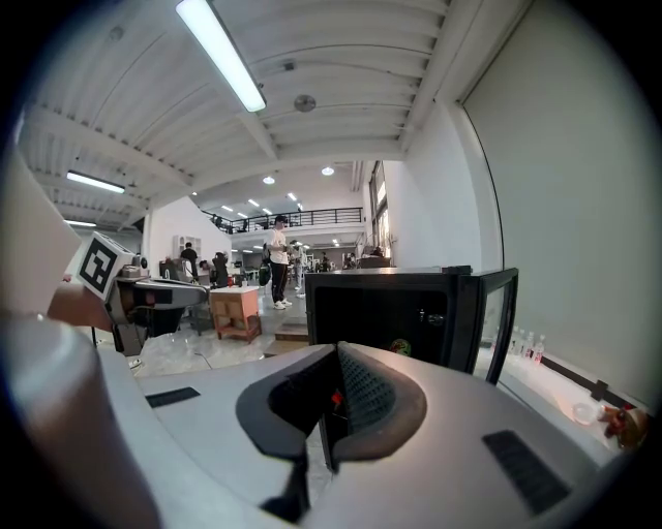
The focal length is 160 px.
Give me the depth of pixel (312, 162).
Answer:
~2.36 metres
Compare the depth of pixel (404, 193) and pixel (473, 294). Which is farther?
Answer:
Pixel (404, 193)
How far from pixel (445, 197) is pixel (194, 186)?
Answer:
~4.21 metres
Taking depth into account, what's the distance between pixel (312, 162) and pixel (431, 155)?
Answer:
~1.81 metres
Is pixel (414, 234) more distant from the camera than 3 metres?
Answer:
No
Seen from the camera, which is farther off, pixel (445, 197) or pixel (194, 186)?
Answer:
Pixel (194, 186)
